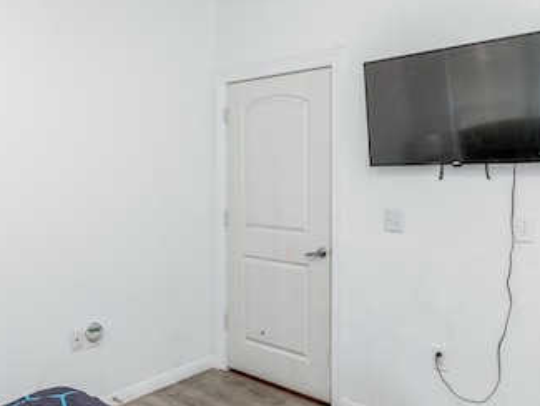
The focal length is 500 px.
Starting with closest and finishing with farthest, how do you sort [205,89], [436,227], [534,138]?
[534,138]
[436,227]
[205,89]

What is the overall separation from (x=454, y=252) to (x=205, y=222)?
5.73ft

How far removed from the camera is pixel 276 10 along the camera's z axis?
3.08 metres

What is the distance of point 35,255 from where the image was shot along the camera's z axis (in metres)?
2.69

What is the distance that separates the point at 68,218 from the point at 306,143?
4.59 feet

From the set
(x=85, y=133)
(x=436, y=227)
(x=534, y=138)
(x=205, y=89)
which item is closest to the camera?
(x=534, y=138)

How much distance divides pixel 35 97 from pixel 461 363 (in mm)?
2527

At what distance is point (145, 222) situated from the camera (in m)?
3.14

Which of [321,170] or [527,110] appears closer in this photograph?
[527,110]

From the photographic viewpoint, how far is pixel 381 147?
251 cm

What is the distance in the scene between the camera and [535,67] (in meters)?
1.93

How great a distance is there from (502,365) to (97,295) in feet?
7.18

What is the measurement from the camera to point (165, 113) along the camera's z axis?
3.22m

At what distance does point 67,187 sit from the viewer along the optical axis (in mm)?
2795

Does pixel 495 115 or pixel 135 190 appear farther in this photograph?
pixel 135 190

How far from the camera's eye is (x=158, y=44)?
125 inches

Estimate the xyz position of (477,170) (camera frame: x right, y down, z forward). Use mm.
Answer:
(983, -153, 2254)

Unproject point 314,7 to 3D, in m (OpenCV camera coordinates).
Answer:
(0.27, -1.14, 2.88)

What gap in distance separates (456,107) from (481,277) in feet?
2.62

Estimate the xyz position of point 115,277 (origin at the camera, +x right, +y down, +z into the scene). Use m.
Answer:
(-0.90, 0.44, 3.01)

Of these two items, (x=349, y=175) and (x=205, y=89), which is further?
(x=205, y=89)

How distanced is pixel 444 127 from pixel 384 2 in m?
0.80

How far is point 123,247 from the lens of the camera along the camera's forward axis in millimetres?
3039
